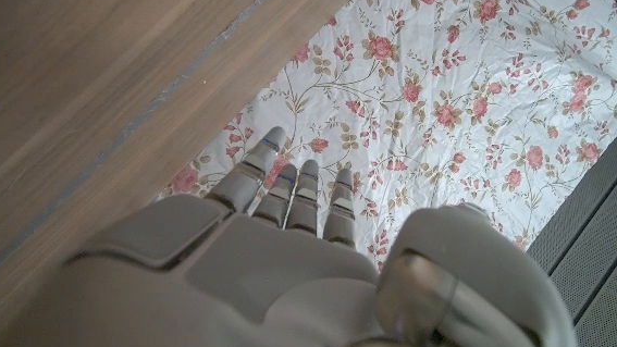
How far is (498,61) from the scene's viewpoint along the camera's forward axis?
0.625 metres

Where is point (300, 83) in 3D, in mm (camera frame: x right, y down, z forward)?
(-16, -198, 577)

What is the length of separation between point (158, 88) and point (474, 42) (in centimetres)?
73.8

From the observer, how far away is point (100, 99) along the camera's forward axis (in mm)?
226

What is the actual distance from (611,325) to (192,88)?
2012 millimetres

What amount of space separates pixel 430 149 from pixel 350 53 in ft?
1.008

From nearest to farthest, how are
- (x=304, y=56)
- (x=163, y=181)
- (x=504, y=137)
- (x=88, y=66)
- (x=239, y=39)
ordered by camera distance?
(x=88, y=66) < (x=239, y=39) < (x=163, y=181) < (x=304, y=56) < (x=504, y=137)

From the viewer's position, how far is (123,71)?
222 mm

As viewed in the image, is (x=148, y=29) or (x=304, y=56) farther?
(x=304, y=56)

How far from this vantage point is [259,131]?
0.569 meters

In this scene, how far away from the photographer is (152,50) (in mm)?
230

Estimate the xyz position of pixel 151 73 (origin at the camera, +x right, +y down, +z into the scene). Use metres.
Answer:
(-0.153, -0.091, 0.251)

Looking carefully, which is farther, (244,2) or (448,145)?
(448,145)

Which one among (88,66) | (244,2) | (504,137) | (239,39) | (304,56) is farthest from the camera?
(504,137)

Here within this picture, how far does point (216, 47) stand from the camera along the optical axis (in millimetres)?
300

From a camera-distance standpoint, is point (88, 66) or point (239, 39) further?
point (239, 39)

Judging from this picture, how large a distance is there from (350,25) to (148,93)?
489 mm

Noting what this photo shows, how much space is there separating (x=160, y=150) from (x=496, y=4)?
86.9cm

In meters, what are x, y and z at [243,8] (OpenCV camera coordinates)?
(-0.074, -0.176, 0.285)

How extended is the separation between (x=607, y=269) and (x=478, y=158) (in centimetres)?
138.6

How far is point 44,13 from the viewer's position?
150mm

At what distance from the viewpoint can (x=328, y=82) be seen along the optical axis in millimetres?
585

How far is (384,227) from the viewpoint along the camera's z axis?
61.2 centimetres
